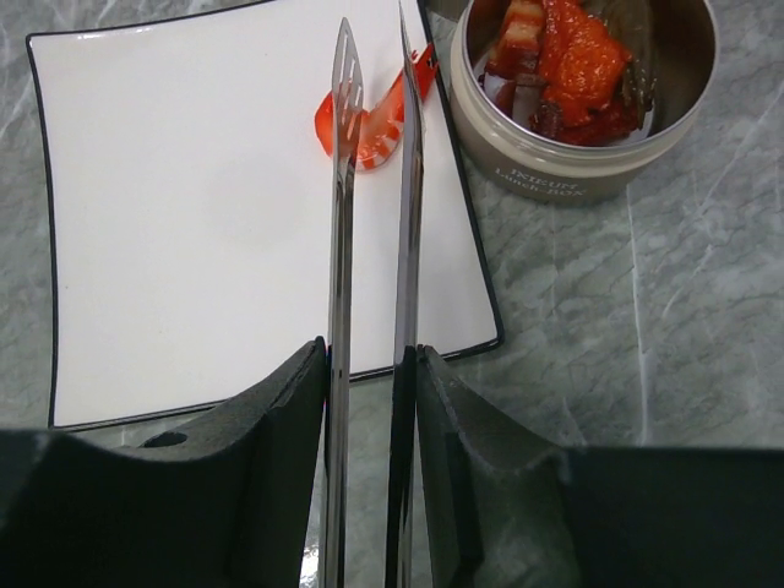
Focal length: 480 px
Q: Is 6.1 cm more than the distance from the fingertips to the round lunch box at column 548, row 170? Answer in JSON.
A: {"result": false}
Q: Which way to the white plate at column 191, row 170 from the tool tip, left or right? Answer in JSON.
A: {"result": "left"}
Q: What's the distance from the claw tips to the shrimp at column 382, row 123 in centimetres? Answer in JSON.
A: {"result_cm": 13.9}
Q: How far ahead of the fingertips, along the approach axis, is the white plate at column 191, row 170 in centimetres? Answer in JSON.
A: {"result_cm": 12.9}
